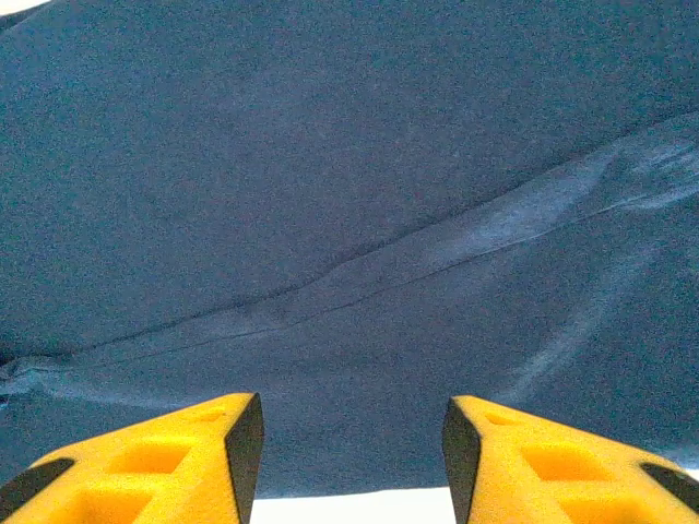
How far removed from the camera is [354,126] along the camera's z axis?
21.7 centimetres

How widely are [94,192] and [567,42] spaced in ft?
0.882

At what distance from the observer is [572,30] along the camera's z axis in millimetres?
190

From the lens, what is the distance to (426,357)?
21.0 cm

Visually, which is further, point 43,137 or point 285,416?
point 43,137

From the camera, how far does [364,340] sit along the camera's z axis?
218 mm

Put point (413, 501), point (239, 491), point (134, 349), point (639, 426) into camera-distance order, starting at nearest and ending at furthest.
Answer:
point (239, 491), point (639, 426), point (413, 501), point (134, 349)

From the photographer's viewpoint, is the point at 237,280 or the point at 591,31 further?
the point at 237,280

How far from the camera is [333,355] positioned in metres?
0.222

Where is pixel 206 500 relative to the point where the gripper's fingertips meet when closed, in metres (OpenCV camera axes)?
(-0.022, 0.001, -0.032)

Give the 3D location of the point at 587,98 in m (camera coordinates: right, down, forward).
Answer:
(0.106, -0.073, 0.189)

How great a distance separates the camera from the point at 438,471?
0.204m

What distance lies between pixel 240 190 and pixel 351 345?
10.3 cm

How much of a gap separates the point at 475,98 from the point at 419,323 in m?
0.110

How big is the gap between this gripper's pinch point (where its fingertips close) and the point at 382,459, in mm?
139

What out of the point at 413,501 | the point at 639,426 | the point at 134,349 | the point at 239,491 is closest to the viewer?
the point at 239,491

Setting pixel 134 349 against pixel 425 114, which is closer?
pixel 425 114

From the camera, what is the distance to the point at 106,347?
0.260 meters

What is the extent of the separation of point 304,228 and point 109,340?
14.2 centimetres

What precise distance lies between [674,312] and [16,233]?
370 mm

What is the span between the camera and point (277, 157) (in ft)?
0.750

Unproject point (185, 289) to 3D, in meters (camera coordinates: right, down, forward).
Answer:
(-0.093, 0.016, 0.245)

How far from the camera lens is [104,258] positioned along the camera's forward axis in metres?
0.259

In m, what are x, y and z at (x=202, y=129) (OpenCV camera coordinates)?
(-0.081, -0.075, 0.240)

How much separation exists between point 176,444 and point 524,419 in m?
0.061

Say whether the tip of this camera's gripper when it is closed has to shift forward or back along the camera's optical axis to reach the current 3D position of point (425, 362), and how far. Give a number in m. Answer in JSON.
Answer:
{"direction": "forward", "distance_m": 0.116}

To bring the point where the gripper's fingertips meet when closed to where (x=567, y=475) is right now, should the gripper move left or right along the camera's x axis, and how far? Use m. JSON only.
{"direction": "right", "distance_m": 0.035}
